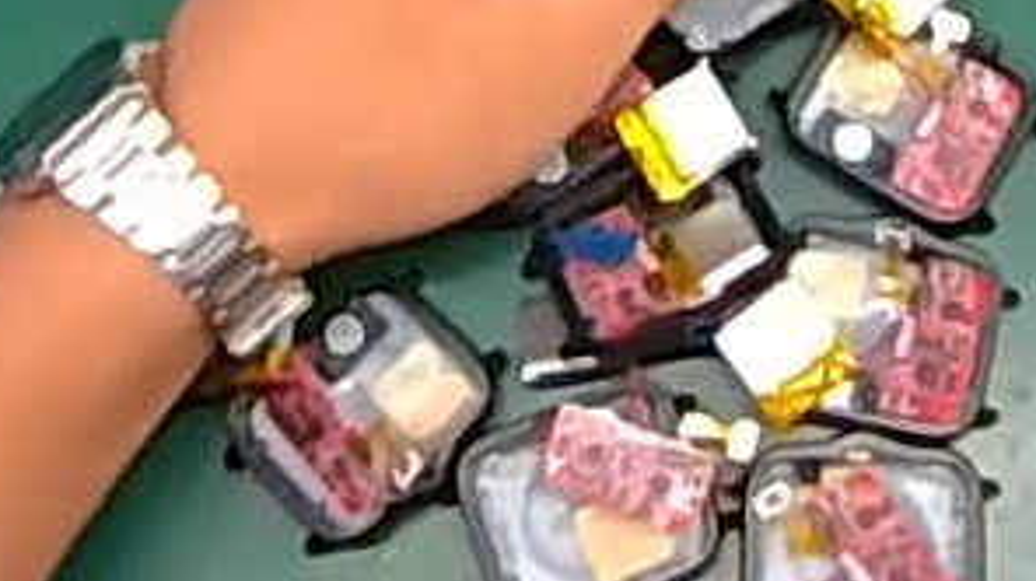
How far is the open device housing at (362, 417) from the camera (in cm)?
38.0
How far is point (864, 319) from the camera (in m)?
0.379
